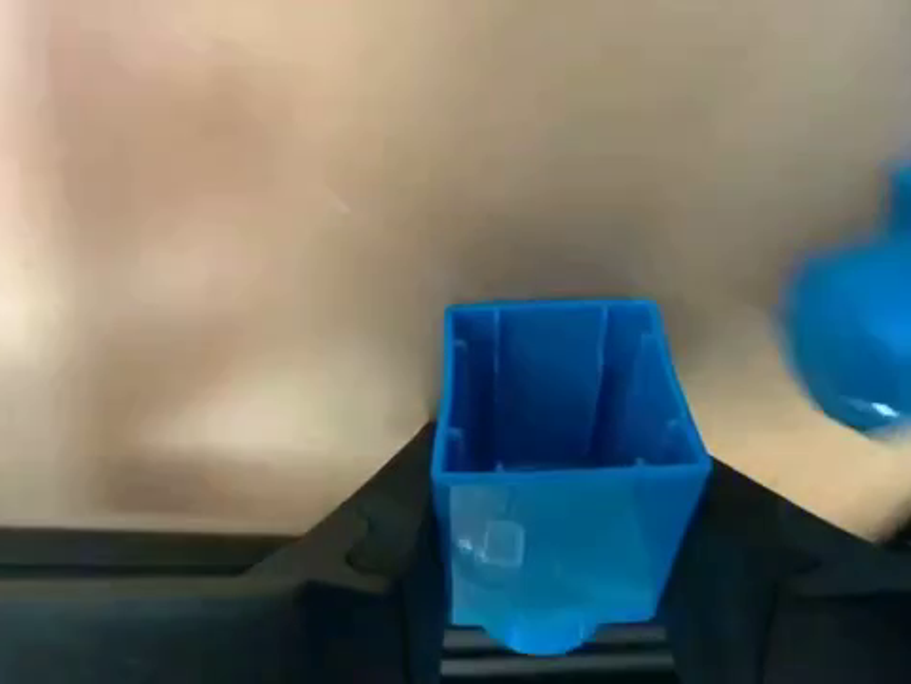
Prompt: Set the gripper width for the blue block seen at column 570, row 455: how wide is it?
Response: 32 mm.

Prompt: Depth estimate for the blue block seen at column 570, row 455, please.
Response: 107 mm.

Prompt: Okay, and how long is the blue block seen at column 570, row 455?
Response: 53 mm.

